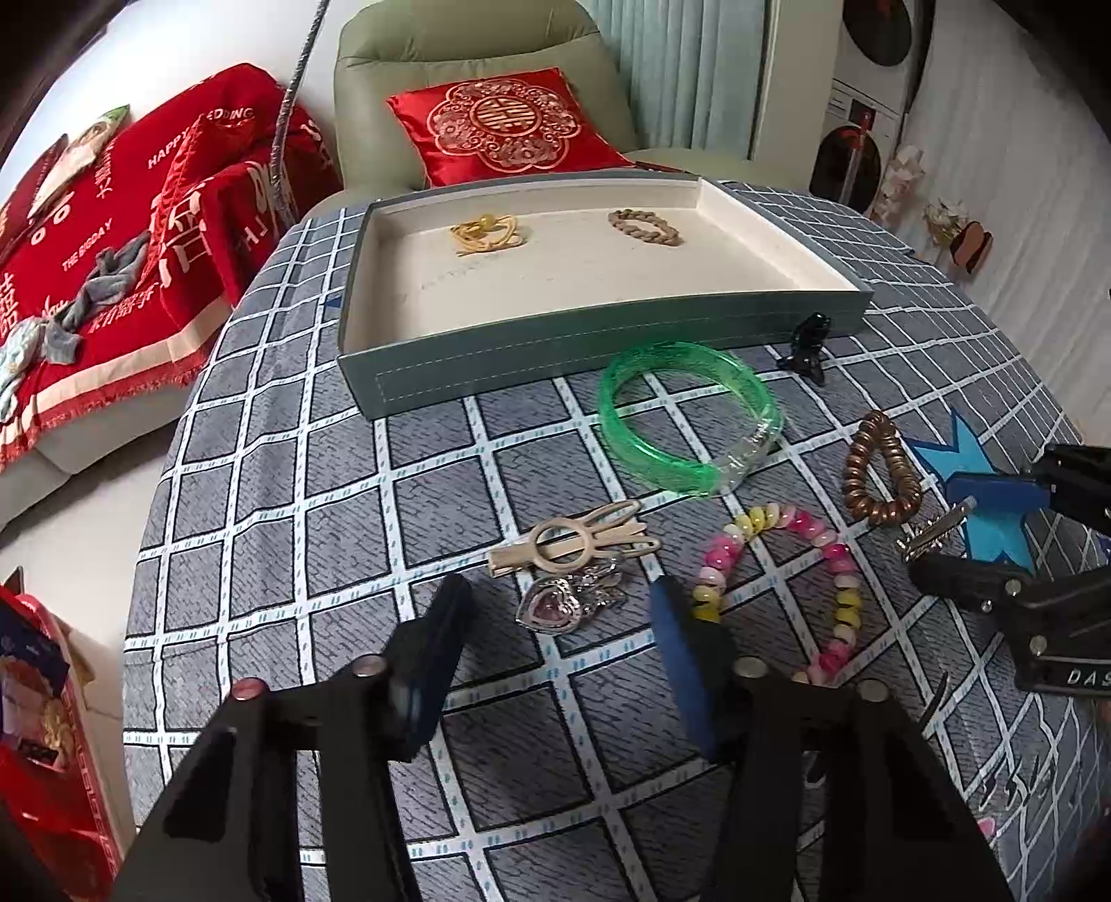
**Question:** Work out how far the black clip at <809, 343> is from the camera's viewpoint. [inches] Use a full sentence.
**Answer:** The camera is separated from the black clip at <809, 343> by 7.1 in.

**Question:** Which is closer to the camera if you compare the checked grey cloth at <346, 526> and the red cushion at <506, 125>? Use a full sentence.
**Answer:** The checked grey cloth at <346, 526> and the red cushion at <506, 125> differ in depth, and the closer of them is the checked grey cloth.

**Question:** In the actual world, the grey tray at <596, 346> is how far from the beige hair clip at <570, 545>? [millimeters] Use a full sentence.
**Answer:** The beige hair clip at <570, 545> lies at a distance from the grey tray at <596, 346> of about 86 mm.

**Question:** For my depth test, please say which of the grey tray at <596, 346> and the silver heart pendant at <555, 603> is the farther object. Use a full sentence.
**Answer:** Of the grey tray at <596, 346> and the silver heart pendant at <555, 603>, the one with the larger depth is the grey tray.

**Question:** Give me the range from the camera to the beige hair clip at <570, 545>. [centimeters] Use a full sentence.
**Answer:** The estimated depth of the beige hair clip at <570, 545> from the camera is 13.4 cm.

